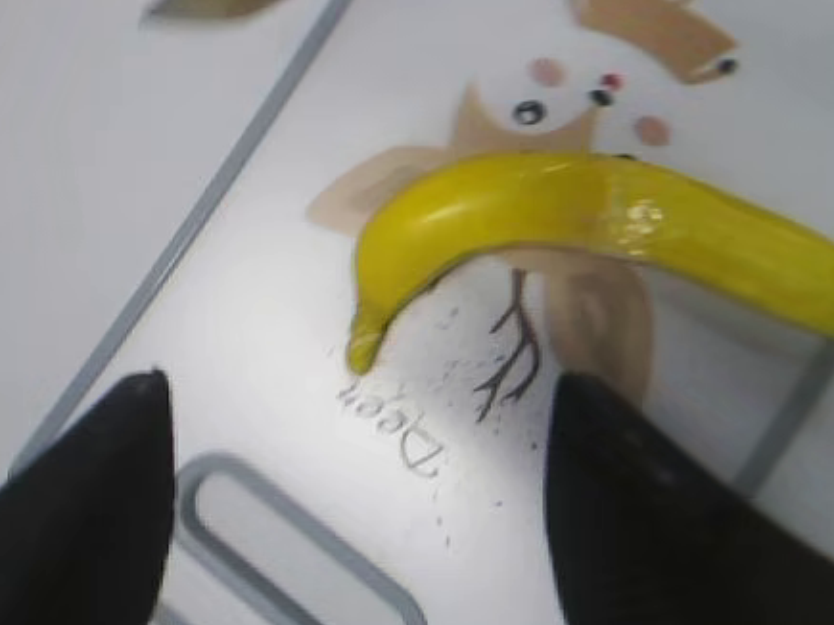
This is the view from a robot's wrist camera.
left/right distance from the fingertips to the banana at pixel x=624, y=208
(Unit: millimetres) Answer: My estimate is 92 millimetres to the right.
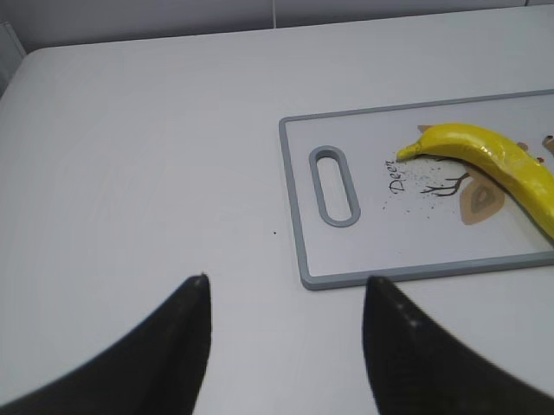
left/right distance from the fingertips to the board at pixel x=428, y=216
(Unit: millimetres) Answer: My estimate is 139 millimetres to the right.
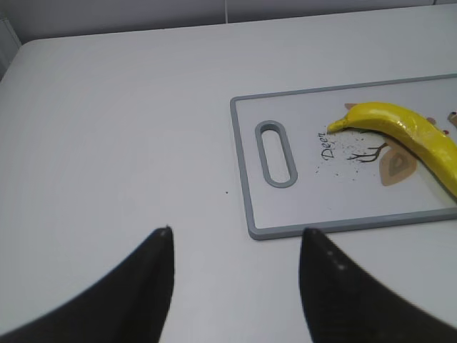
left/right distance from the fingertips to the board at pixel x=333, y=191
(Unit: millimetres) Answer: My estimate is 114 millimetres to the right.
